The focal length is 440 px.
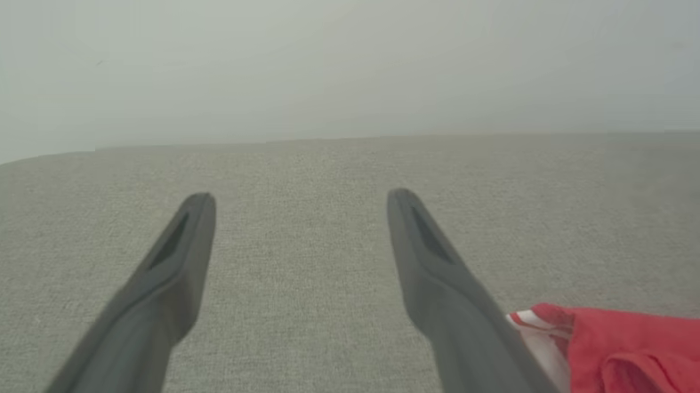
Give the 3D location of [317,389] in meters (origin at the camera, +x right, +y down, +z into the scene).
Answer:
(-0.017, 0.097, 0.224)

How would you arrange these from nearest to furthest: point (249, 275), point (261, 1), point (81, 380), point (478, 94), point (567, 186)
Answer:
point (81, 380), point (249, 275), point (567, 186), point (261, 1), point (478, 94)

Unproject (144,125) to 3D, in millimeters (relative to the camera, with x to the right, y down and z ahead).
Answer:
(-312, -108, 639)

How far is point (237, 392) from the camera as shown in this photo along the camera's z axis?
220mm

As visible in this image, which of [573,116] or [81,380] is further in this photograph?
[573,116]

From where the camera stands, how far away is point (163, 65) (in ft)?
1.944

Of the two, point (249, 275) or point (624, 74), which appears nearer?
point (249, 275)

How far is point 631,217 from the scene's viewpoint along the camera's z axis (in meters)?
0.350

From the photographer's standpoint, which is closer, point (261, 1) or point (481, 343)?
point (481, 343)

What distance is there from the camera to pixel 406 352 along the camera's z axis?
243 millimetres

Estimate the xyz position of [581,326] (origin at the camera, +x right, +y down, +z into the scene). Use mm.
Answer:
(112, 63, 220)

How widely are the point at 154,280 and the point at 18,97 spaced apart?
0.711 meters

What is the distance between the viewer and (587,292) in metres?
0.282

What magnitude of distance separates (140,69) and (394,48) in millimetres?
362

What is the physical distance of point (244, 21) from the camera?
573 millimetres

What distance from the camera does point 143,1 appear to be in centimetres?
54.5

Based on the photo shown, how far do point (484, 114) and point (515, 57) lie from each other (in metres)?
0.093

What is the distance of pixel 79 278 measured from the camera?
280mm

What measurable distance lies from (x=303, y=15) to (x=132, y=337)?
576 millimetres

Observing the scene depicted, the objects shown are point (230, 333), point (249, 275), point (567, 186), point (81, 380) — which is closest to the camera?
point (81, 380)

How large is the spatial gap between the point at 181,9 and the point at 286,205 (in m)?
0.370

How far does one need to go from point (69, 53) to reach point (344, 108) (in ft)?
1.305

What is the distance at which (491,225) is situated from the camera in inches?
13.21
